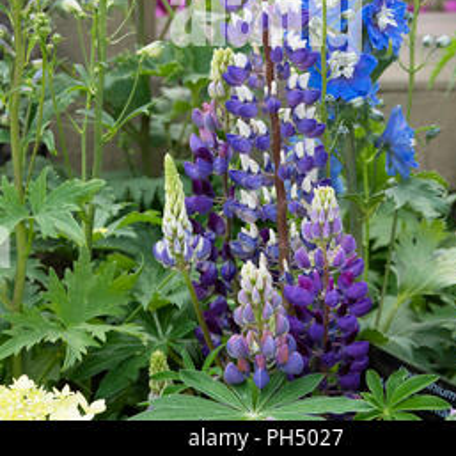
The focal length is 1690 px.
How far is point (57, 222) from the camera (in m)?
1.59
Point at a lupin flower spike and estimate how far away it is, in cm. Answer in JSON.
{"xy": [275, 48], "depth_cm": 158.2}
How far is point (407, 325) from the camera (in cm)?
188.6
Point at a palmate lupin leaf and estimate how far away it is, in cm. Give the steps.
Position in the image: (247, 401)
Opposite edges: (135, 416), (353, 400)
Apparent size = √((353 - 135)² + (416 - 400)²) = 219 px
True size ≈ 19.0 cm
Distance = focal length · true size / apparent size = 1690 · 19.0 / 219 = 146.6 cm
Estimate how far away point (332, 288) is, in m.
1.56
